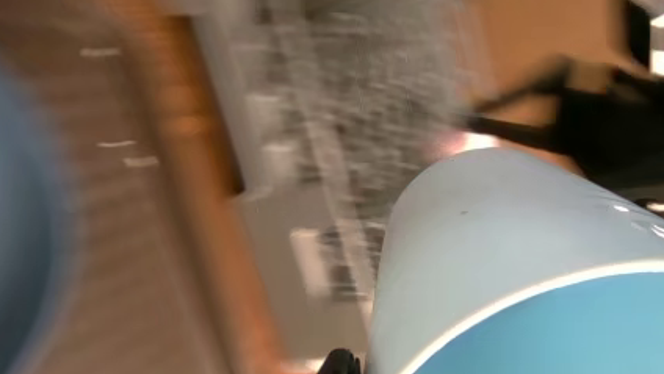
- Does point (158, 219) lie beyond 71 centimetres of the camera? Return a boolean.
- false
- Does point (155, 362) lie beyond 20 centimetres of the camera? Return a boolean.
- true
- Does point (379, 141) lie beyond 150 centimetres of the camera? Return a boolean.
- false
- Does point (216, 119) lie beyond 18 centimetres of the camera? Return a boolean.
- true
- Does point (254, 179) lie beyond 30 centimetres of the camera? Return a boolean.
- true
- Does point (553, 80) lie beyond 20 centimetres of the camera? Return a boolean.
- true
